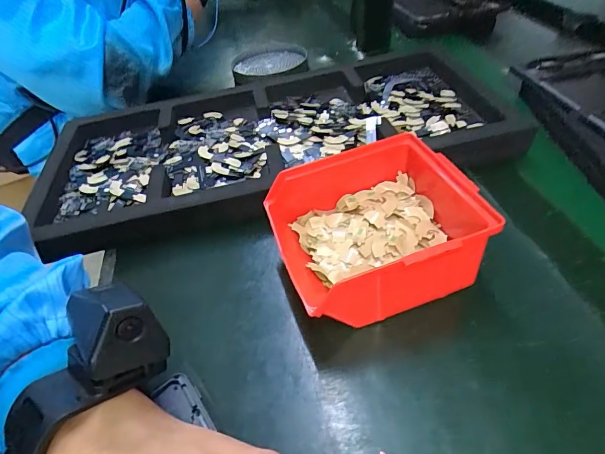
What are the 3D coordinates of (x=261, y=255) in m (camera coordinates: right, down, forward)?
(-0.035, 0.024, 0.331)

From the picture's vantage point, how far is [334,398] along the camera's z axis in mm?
240

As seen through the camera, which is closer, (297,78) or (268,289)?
(268,289)

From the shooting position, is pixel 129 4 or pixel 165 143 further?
pixel 129 4

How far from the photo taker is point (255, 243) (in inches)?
13.39

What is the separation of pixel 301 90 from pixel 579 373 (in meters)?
0.395

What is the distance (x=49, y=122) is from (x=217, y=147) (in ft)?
1.288

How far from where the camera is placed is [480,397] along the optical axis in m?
0.234

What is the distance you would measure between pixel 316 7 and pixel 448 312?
2.224ft

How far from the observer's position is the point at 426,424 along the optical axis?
0.224 m

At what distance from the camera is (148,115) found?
1.576ft

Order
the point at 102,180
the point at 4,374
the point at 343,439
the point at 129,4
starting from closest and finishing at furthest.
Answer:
1. the point at 4,374
2. the point at 343,439
3. the point at 102,180
4. the point at 129,4

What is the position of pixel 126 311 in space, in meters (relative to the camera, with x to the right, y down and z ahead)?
(-0.074, 0.036, 0.164)

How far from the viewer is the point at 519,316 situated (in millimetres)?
266

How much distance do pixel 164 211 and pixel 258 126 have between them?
0.511 feet

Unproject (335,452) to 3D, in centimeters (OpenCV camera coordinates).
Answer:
(1.9, 12.9, 22.1)

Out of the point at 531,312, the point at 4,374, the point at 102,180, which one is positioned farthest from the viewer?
the point at 102,180

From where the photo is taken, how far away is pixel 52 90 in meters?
0.493

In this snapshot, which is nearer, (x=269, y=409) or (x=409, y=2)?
(x=269, y=409)

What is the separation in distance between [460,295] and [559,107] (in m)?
0.264

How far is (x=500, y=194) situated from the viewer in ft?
1.215

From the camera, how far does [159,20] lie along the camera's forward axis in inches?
20.47

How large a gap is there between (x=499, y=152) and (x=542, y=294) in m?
0.146
